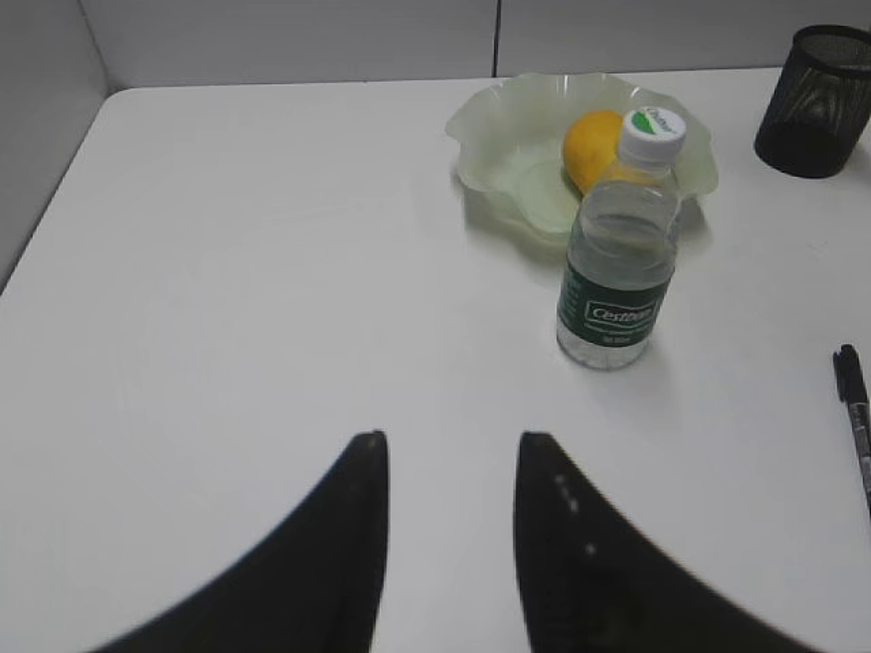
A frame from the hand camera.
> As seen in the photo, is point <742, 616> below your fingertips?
yes
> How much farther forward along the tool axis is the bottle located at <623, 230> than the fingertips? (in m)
0.251 meters
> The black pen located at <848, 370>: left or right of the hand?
right
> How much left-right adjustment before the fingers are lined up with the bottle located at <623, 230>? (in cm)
right: 9.8 centimeters
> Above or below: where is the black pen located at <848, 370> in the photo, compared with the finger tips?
above
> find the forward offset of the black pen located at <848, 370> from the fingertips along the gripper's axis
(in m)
0.288 meters
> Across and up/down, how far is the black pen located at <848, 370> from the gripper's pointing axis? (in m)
right: 0.260 meters; down: 0.124 meters
